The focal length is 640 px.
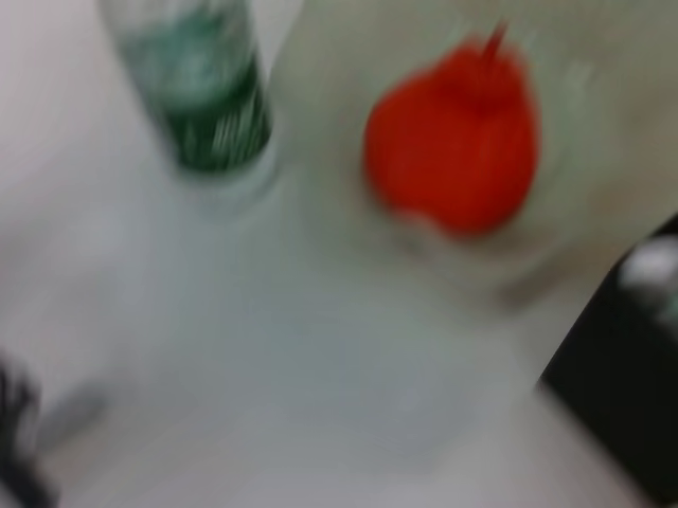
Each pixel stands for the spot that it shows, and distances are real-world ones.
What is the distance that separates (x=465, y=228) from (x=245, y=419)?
0.14 metres

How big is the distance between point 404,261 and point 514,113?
0.298ft

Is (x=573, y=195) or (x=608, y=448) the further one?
(x=573, y=195)

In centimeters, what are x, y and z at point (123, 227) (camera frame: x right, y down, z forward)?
(-12.1, -1.5, 35.2)

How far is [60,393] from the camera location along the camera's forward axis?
31.0 centimetres

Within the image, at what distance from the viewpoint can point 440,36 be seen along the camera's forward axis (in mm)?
371

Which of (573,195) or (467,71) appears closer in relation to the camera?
(467,71)

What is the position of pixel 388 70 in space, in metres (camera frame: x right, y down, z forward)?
(0.024, -0.105, 0.365)

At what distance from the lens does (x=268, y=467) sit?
0.947 ft

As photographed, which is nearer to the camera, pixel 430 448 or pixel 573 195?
pixel 430 448

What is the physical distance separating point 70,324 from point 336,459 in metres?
0.15

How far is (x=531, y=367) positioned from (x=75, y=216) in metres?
0.25

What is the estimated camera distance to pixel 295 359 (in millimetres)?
311

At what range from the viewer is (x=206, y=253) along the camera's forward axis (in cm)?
34.1

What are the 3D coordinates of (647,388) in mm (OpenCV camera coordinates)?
(102, 45, 219)

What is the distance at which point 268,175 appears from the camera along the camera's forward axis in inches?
13.77

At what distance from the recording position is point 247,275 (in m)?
0.33

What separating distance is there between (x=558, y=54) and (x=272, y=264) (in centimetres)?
20.2

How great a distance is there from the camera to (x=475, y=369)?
0.30 m

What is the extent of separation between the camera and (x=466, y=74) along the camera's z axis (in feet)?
0.94

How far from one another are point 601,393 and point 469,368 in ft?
0.23
